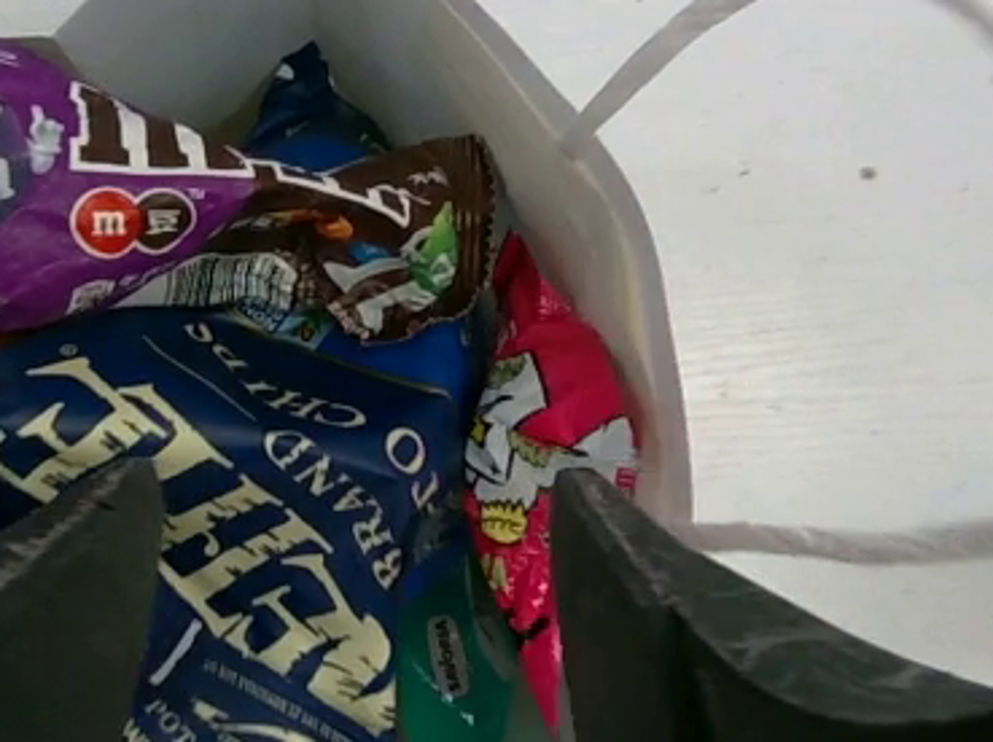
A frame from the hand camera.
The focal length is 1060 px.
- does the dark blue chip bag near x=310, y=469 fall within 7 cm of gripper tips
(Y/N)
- Y
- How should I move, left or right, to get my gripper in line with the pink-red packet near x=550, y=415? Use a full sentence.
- From the hand's current position, the pink-red packet near x=550, y=415 is to the right.
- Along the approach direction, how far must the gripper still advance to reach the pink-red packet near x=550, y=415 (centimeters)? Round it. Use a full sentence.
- Looking down the gripper's axis, the fingertips are behind the pink-red packet near x=550, y=415 by 4 cm.
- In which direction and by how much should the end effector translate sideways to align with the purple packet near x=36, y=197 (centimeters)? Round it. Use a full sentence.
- The lateral shift required before the jaws line up with the purple packet near x=36, y=197 is 5 cm to the left.
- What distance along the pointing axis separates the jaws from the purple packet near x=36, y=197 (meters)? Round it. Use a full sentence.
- The approach depth from the fingertips to the purple packet near x=36, y=197 is about 0.04 m.
